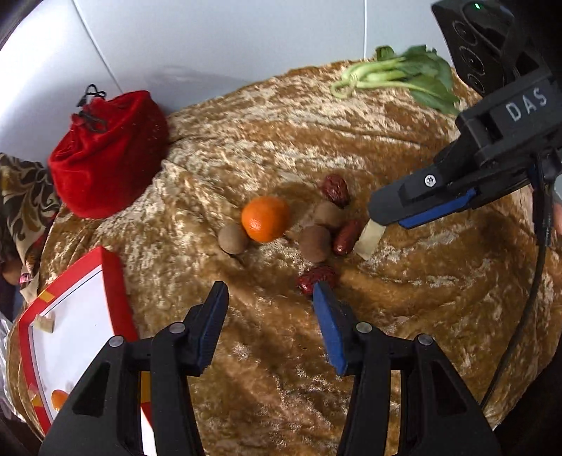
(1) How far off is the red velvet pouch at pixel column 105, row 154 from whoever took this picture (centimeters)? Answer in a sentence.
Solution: The range from the camera to the red velvet pouch at pixel column 105, row 154 is 15.4 cm.
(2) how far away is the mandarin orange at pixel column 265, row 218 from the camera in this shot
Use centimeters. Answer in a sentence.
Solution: Along the camera's viewing axis, the mandarin orange at pixel column 265, row 218 is 14.8 cm out.
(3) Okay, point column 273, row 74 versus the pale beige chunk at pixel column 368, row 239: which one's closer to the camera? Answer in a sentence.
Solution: Between point column 273, row 74 and the pale beige chunk at pixel column 368, row 239, the lens is nearest to the pale beige chunk at pixel column 368, row 239.
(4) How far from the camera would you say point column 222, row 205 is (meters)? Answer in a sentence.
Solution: Seen from the camera, point column 222, row 205 lies at a depth of 0.176 m.
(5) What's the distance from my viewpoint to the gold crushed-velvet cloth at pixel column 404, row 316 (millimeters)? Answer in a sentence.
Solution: The gold crushed-velvet cloth at pixel column 404, row 316 appears at a camera distance of 117 mm.
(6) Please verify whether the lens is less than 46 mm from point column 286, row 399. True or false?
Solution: false
